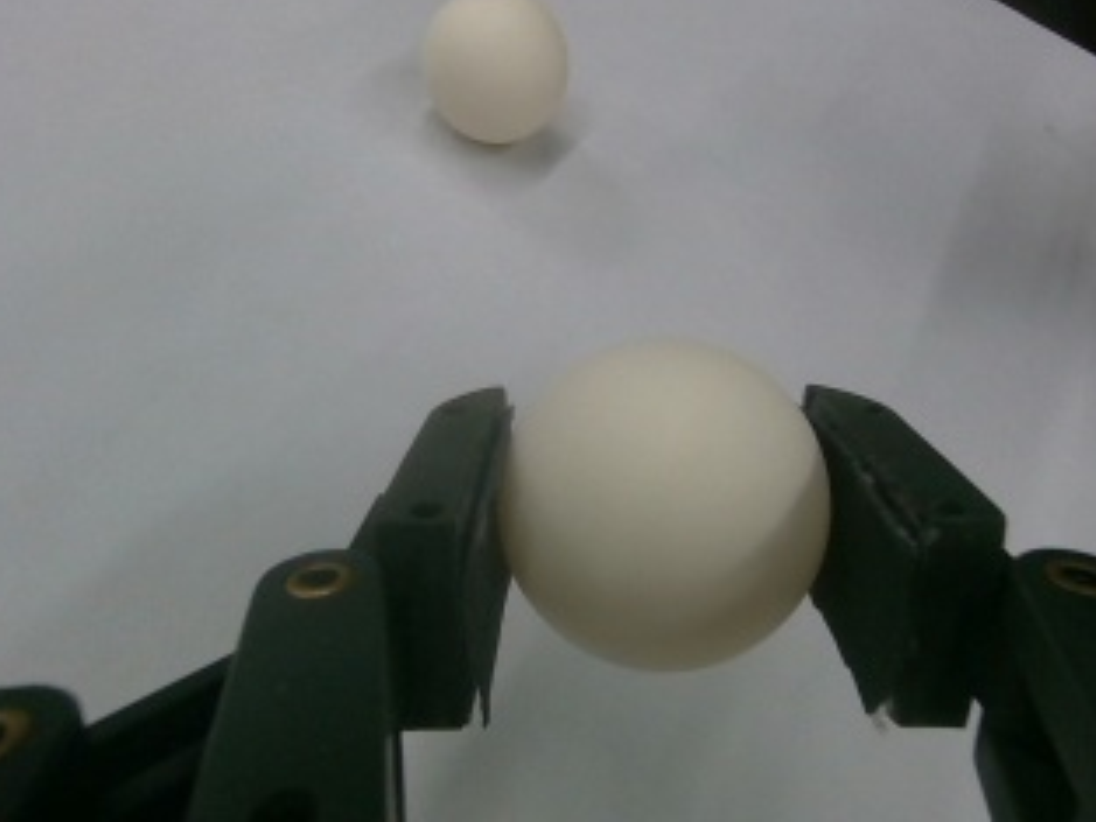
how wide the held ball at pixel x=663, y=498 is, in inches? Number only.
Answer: 1.3
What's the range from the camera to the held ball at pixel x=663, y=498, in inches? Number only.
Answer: 2.8
